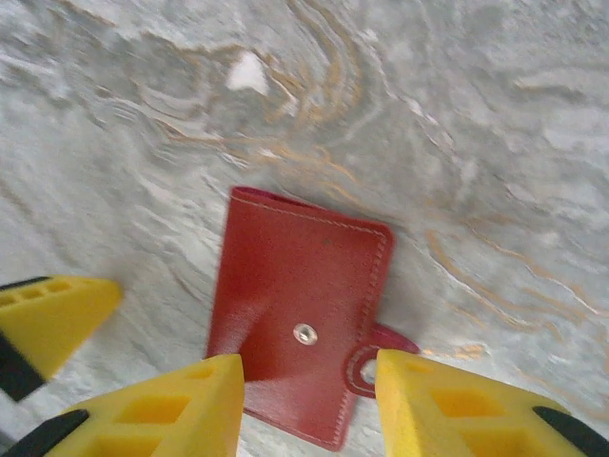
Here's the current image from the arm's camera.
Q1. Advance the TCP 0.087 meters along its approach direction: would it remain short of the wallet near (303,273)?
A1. No

